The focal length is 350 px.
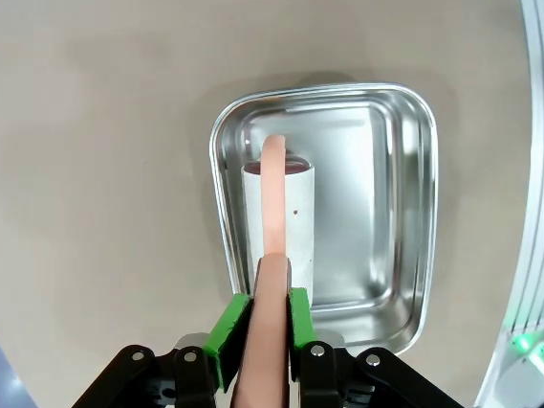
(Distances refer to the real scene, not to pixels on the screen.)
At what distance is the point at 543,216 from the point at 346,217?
36.9cm

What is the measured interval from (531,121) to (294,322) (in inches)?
9.96

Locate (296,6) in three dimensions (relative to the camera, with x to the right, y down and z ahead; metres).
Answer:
(0.018, -0.135, 0.211)

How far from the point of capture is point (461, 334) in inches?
11.23

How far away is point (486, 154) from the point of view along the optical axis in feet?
0.769

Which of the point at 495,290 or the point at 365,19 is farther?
the point at 495,290

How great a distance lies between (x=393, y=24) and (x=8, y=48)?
12.36 inches

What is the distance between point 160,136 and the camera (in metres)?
0.241

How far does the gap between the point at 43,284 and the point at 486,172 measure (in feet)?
1.353

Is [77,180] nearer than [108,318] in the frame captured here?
Yes

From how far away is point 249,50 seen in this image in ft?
0.728

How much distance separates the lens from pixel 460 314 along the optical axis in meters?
0.278

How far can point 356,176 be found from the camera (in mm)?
244

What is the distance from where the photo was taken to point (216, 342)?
0.361ft

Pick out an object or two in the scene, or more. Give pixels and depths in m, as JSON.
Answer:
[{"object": "roll", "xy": [303, 222], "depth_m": 0.196}, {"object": "pan", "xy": [418, 136], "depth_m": 0.197}]

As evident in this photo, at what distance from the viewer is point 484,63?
0.700ft

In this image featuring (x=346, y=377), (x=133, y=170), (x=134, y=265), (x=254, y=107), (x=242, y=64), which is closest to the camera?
(x=346, y=377)

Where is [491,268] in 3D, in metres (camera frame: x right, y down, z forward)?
(0.196, 0.055, 0.263)
